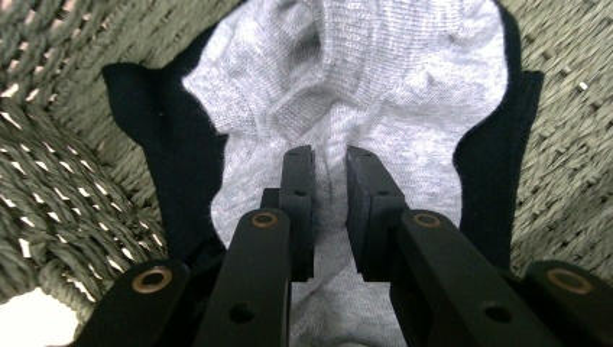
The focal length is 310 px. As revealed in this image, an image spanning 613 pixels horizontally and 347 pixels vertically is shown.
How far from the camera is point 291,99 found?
0.299ft

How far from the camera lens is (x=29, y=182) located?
119mm

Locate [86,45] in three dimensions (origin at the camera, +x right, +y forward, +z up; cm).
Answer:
(-10.7, 15.1, 6.2)

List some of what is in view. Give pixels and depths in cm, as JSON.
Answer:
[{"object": "black sock", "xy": [166, 158], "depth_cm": 13.8}, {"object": "basket weave", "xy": [58, 180], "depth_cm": 13.0}, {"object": "grey sock", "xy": [362, 80], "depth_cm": 8.3}]

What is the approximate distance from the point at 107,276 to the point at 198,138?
0.06 m

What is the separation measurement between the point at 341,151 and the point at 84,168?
127 millimetres

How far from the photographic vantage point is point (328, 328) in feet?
0.35

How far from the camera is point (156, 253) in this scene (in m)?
0.14

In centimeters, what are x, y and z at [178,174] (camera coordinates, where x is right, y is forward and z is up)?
(-5.6, 13.7, 0.0)

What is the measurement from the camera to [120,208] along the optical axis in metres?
0.15

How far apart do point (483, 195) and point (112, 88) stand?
0.16m

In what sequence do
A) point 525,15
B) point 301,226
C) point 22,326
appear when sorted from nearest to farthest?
point 301,226, point 525,15, point 22,326

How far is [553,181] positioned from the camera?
0.14 metres

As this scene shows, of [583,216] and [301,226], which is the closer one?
[301,226]

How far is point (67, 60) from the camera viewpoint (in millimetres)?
149

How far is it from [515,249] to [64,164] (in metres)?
0.21

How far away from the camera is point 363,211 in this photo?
83 mm

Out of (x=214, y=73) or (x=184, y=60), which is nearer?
(x=214, y=73)
